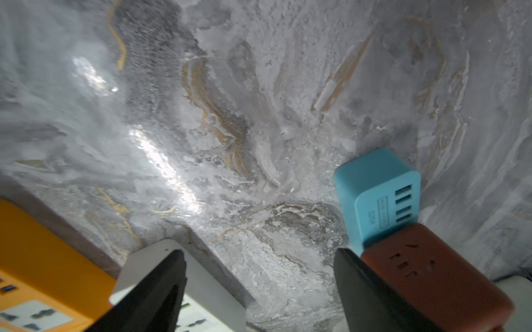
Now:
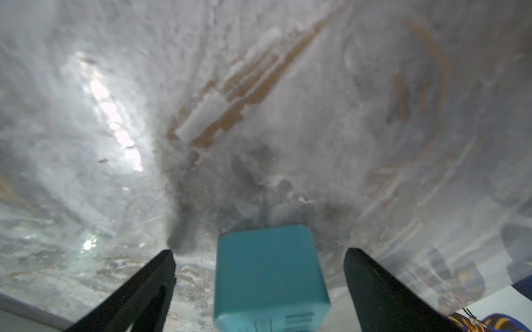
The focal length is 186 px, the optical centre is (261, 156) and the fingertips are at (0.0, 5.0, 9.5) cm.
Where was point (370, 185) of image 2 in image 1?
[417, 104]
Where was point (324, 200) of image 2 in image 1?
[392, 124]
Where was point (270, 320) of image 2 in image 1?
[386, 199]
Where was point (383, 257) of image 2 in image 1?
[449, 164]
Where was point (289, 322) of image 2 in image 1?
[398, 201]
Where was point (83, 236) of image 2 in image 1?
[264, 190]
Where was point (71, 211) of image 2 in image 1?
[263, 171]
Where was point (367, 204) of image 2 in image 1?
[419, 118]
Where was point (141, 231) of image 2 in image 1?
[292, 178]
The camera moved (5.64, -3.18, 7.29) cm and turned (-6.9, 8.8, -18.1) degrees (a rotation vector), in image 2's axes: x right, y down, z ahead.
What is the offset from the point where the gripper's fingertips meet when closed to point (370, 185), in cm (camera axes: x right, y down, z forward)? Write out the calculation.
Match in image 1: (417, 104)
Lens distortion: small, but non-square pixels can throw off triangulation
Depth ≈ 8.4 cm
Right of the camera = (x - centre x) × depth / focal length = (370 - 261) × 8.4 / 186 = 4.9 cm
Down from the camera = (y - centre y) × depth / focal length = (185 - 156) × 8.4 / 186 = 1.3 cm
From the fingertips = (right, down, depth) - fingertips = (4.9, 1.3, 8.4) - (0.0, 5.0, 9.5) = (4.9, -3.7, -1.1) cm
Would the fingertips close on that exact spot? no
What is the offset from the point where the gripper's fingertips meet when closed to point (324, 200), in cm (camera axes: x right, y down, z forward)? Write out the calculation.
Match in image 1: (392, 124)
Lens distortion: small, but non-square pixels can throw off triangulation
Depth ≈ 8.8 cm
Right of the camera = (x - centre x) × depth / focal length = (324 - 261) × 8.8 / 186 = 3.0 cm
Down from the camera = (y - centre y) × depth / focal length = (200 - 156) × 8.8 / 186 = 2.1 cm
From the fingertips = (right, down, depth) - fingertips = (3.0, 2.1, 8.8) - (0.0, 5.0, 9.5) = (3.0, -2.9, -0.7) cm
Would the fingertips close on that exact spot? no
